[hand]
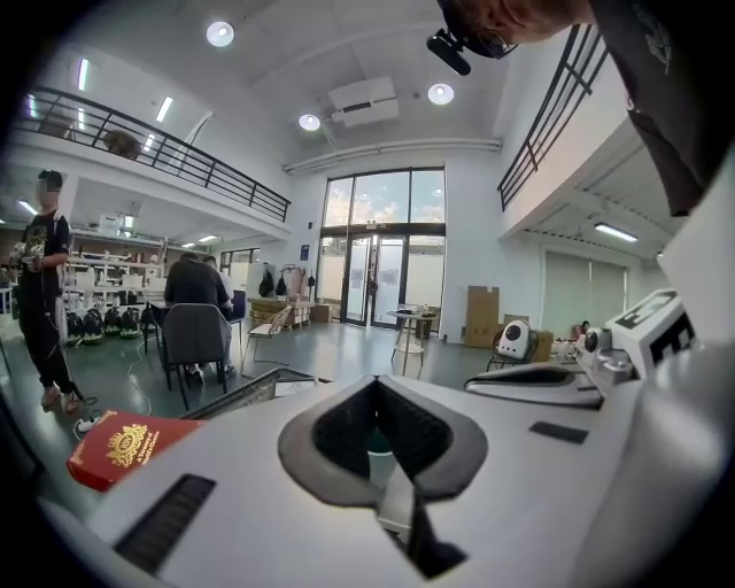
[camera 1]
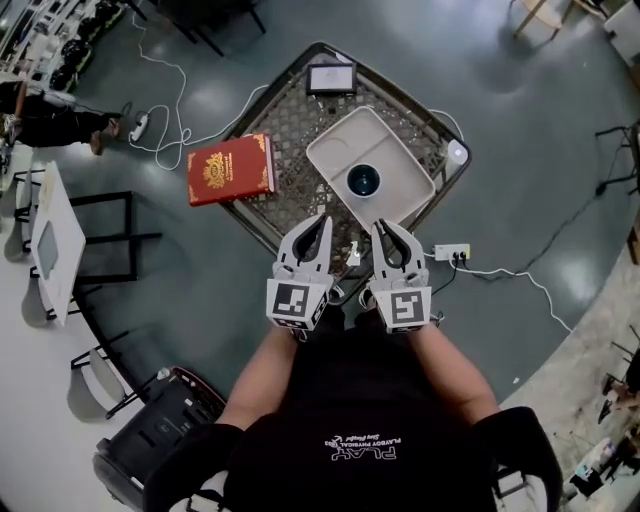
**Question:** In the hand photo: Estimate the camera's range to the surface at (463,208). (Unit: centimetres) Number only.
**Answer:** 344

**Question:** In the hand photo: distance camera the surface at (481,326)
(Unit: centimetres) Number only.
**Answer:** 317

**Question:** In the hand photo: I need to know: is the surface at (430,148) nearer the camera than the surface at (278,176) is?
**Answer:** yes

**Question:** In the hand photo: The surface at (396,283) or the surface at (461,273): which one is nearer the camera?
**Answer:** surface at (461,273)

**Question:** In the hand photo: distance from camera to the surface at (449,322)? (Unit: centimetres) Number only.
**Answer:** 351

